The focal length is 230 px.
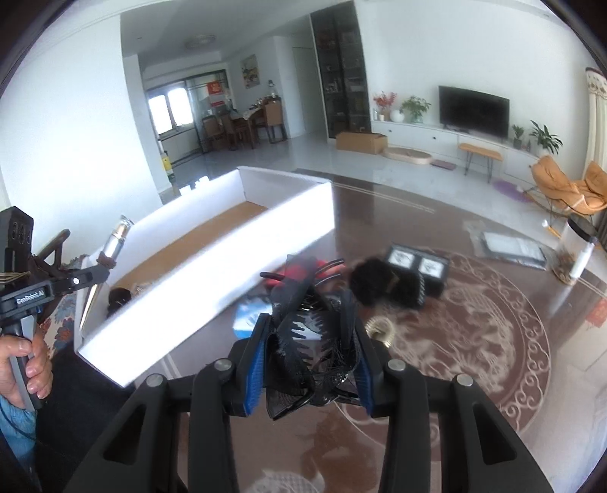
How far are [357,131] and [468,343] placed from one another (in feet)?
11.162

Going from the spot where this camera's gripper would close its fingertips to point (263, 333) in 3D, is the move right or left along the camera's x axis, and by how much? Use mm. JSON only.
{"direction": "left", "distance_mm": 21}

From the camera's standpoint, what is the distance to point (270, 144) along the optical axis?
402.1 centimetres

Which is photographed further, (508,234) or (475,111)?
(475,111)

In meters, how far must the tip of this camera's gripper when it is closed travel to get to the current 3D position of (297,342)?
0.024

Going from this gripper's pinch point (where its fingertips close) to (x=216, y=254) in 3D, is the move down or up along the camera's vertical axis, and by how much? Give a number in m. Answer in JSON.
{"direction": "up", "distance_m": 0.045}

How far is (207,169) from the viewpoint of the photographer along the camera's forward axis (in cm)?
335.9

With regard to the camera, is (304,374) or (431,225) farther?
(431,225)

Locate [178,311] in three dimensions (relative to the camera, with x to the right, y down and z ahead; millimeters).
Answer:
(-179, 70, 283)

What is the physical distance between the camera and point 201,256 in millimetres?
283

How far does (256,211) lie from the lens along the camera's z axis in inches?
22.86

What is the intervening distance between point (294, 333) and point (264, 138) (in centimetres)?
489.5

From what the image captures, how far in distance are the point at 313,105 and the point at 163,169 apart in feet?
9.636

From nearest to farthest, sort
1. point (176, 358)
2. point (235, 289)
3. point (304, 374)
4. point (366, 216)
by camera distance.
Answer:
point (304, 374), point (176, 358), point (235, 289), point (366, 216)

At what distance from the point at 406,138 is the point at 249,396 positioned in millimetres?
3142

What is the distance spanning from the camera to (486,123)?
1.705m

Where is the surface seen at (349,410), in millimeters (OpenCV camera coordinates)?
(44, 158, 208)

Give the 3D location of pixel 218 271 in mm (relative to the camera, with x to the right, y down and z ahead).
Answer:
(-126, 15, 313)

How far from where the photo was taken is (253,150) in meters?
3.835

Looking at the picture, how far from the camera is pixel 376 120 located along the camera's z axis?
2656mm

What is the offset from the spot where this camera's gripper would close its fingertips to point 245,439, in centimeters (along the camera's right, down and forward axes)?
(-6.8, 15.6, 6.2)

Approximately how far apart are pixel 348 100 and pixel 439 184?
78.56 inches

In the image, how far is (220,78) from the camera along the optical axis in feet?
13.618

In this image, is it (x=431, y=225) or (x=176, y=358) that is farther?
(x=431, y=225)

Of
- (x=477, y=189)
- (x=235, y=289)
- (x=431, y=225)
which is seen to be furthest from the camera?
(x=477, y=189)

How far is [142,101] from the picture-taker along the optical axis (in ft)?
6.925

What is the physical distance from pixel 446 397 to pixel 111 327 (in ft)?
1.087
